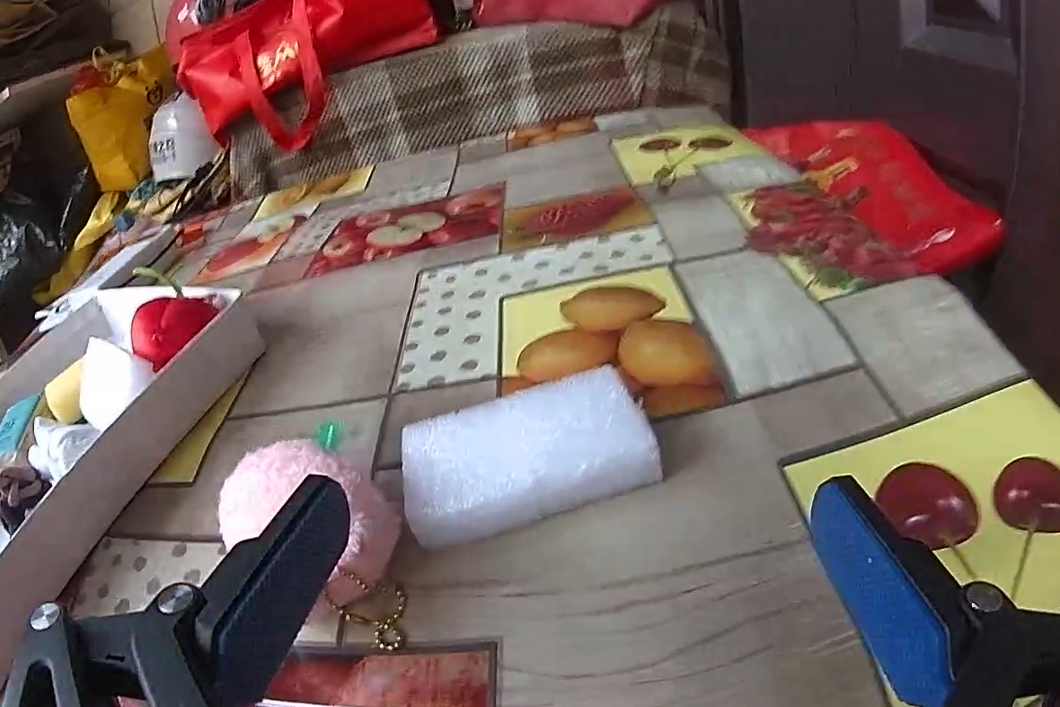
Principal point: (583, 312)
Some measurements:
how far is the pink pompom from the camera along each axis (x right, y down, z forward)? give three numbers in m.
(-0.105, 0.052, 0.161)
